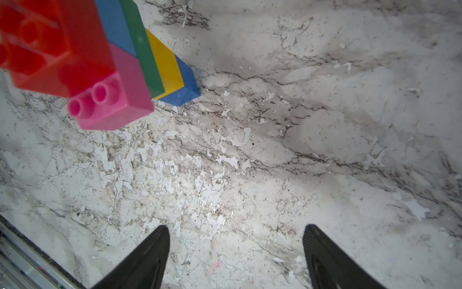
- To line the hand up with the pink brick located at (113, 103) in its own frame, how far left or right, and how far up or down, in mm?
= 54 left, then 70 up
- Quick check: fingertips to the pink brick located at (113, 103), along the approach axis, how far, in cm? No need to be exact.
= 1
